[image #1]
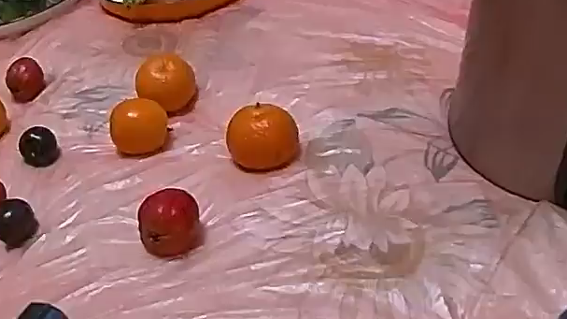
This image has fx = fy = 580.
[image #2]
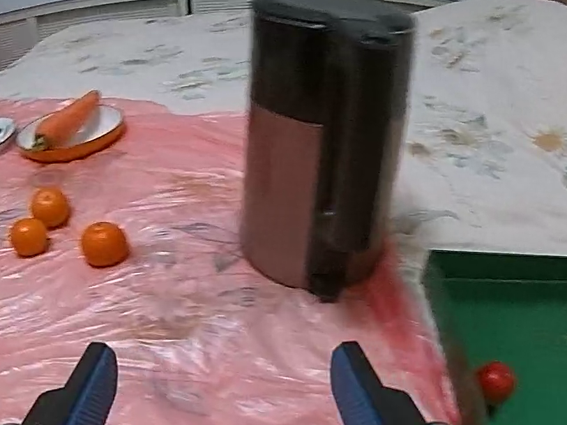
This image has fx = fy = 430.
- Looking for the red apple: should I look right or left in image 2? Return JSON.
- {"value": "right"}
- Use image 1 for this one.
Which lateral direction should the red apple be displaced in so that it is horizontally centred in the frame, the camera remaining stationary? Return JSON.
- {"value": "right"}
